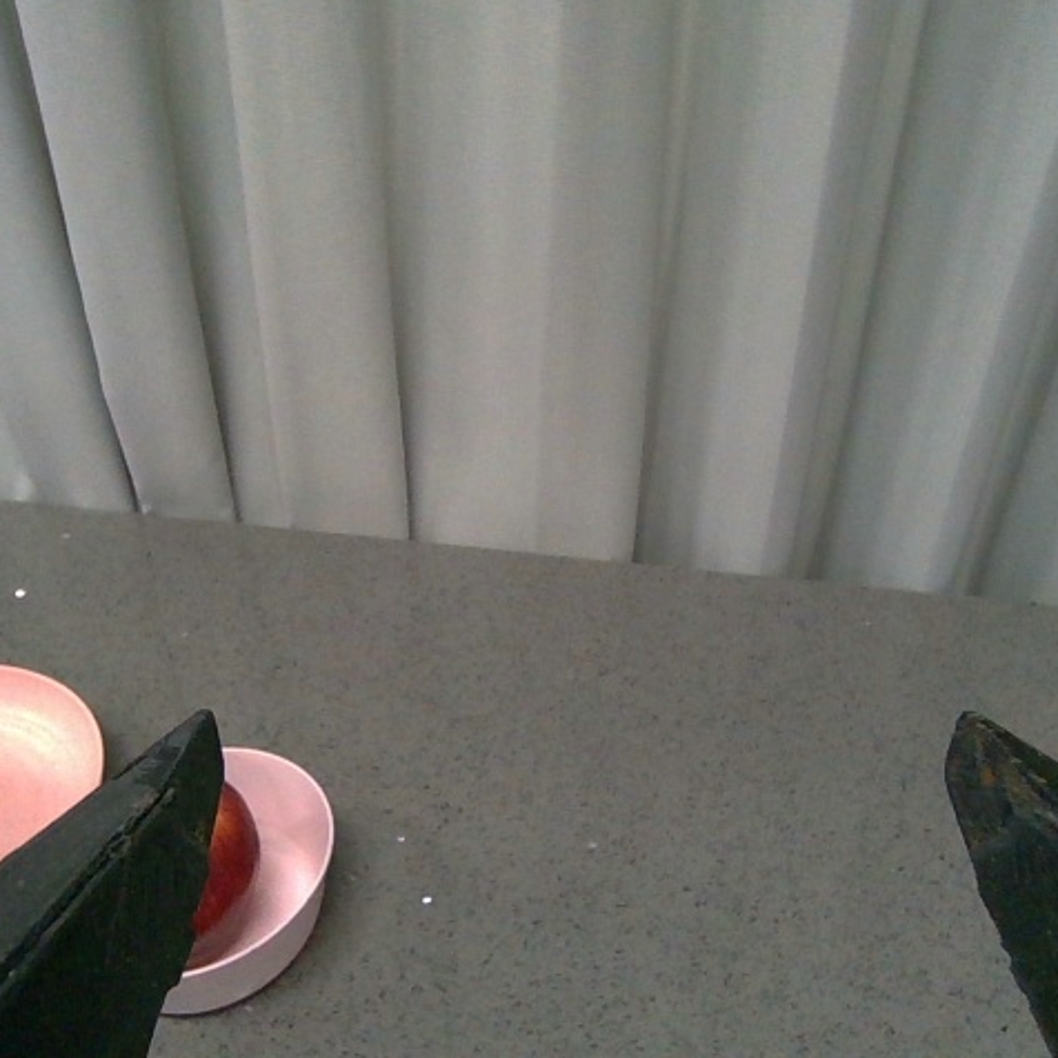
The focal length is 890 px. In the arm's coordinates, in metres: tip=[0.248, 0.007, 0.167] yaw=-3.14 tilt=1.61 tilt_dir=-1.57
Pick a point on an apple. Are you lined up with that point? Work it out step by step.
Apple: pixel (230, 854)
Going straight down, the gripper lands: below the picture
Error right in the picture ≈ -0.125 m
Error up in the picture ≈ 0.184 m
Picture right, in the arm's axes = (cos(yaw), sin(yaw)) = (cos(-3.14), sin(-3.14)) = (-1.000, -0.002)
Picture up, in the arm's axes = (-sin(yaw), cos(yaw)) = (0.002, -1.000)
Move = error right · picture right + error up · picture up = -0.125 · (-1.000, -0.002) + 0.184 · (0.002, -1.000) = (0.125, -0.184) m
New position = tip + move = (0.248, 0.007) + (0.125, -0.184) = (0.373, -0.177) m
Length of the move = √(0.125² + (-0.184)²) = 0.222 m
Lined up (within 0.02 m)? 0.222 ≥ 0.02, so no
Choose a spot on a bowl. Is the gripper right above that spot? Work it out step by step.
Bowl: pixel (290, 845)
Going straight down, the gripper lands: below the picture
Error right in the picture ≈ -0.116 m
Error up in the picture ≈ 0.233 m
Picture right, in the arm's axes = (cos(yaw), sin(yaw)) = (cos(-3.14), sin(-3.14)) = (-1.000, -0.002)
Picture up, in the arm's axes = (-sin(yaw), cos(yaw)) = (0.002, -1.000)
Move = error right · picture right + error up · picture up = -0.116 · (-1.000, -0.002) + 0.233 · (0.002, -1.000) = (0.116, -0.233) m
New position = tip + move = (0.248, 0.007) + (0.116, -0.233) = (0.364, -0.226) m
Length of the move = √(0.116² + (-0.233)²) = 0.260 m
Lined up (within 0.02 m)? 0.260 ≥ 0.02, so no
